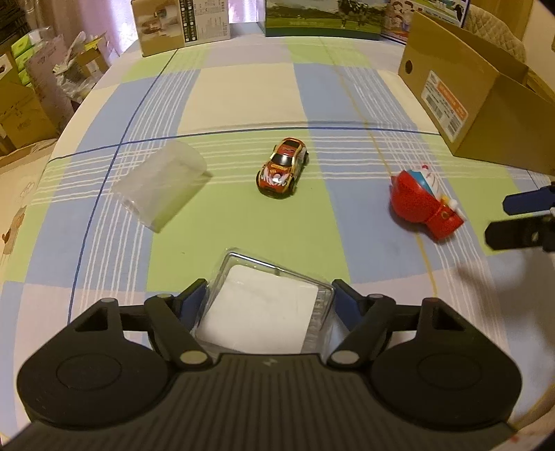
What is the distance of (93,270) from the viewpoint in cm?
17.5

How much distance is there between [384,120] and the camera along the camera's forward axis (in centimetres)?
28.0

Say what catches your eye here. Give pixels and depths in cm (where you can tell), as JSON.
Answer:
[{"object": "checked table", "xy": [242, 103], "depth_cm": 29.0}, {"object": "clear plastic case", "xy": [263, 312]}, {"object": "toy car", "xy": [282, 167], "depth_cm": 21.0}, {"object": "open cardboard box", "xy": [478, 101], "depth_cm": 18.8}]

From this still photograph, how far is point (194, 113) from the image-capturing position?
0.925 ft

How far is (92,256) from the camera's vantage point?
0.181 meters

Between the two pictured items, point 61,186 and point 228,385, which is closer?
point 228,385

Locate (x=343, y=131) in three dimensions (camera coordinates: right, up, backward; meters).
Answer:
(0.079, 0.098, -0.264)

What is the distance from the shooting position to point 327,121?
0.273 metres

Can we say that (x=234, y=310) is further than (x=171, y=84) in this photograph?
No

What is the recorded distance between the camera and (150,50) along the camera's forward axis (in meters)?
0.384

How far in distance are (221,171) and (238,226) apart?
61mm

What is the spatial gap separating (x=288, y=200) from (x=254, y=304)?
104mm

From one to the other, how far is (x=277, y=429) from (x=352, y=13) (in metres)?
0.621

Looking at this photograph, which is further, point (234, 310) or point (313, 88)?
point (313, 88)

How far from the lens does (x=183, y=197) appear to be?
0.704ft

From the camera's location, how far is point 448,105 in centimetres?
24.5

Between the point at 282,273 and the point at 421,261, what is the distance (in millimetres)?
119

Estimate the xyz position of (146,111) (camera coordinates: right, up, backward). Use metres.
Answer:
(-0.161, 0.142, -0.288)
